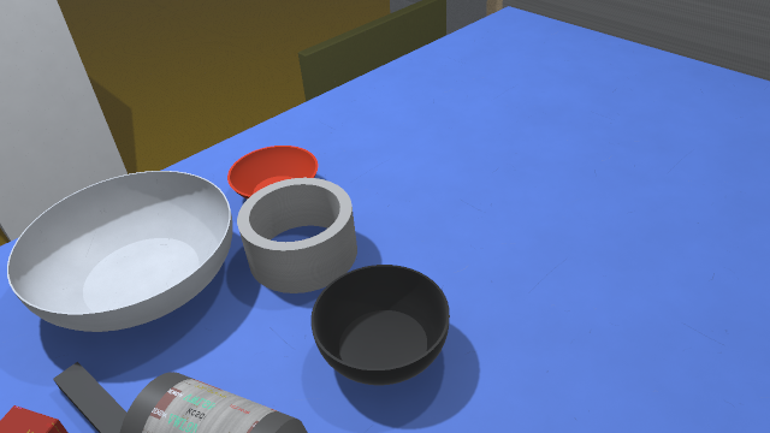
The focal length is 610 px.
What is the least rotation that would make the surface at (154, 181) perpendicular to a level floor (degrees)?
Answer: 7°.
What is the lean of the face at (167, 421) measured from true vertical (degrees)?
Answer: 72°.
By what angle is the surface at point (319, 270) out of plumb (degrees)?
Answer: 0°.
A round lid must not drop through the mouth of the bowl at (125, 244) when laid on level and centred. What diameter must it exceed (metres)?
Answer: 0.172 meters.
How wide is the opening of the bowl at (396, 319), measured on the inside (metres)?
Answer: 0.093 meters.
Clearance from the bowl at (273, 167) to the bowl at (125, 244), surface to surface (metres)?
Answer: 0.024 meters.
